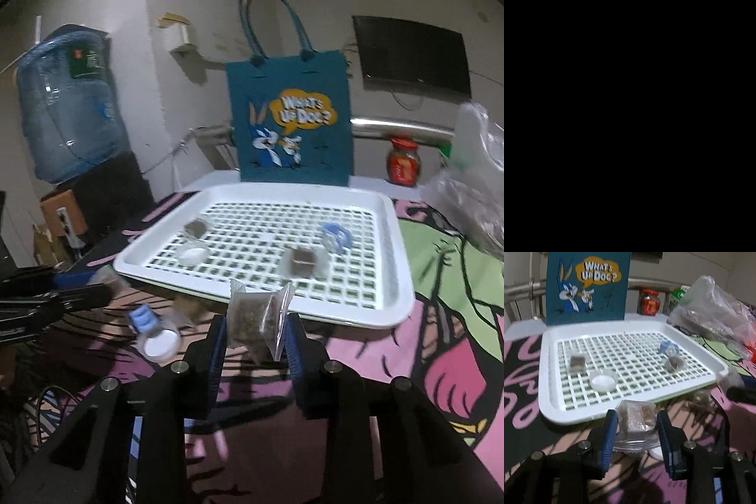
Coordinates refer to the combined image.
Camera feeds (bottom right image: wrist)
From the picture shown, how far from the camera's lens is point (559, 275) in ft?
1.185

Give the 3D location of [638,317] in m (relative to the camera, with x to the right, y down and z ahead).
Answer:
(0.030, -0.228, 0.573)

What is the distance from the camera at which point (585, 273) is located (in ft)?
1.296

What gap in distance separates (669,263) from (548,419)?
6.614ft

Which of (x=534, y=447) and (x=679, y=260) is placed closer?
(x=534, y=447)

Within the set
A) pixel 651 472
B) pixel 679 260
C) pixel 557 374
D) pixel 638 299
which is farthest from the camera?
pixel 679 260

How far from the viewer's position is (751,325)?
0.355 meters

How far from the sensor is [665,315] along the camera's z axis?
0.645m

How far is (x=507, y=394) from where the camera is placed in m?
0.198

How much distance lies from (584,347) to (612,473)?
9.59 inches

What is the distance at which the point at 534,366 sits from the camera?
0.861 ft

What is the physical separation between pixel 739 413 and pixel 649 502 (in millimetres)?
205

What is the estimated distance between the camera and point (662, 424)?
10.0 cm

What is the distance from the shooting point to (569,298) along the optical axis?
0.420 metres

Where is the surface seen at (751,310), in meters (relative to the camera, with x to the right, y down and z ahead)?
(0.598, -0.331, 0.575)

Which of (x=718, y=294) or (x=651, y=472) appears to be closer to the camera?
(x=651, y=472)

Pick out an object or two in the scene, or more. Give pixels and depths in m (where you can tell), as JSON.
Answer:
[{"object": "slotted tray", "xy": [691, 386], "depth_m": 0.208}, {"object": "clear snack packet", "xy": [636, 420]}]

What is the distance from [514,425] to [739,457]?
0.753ft
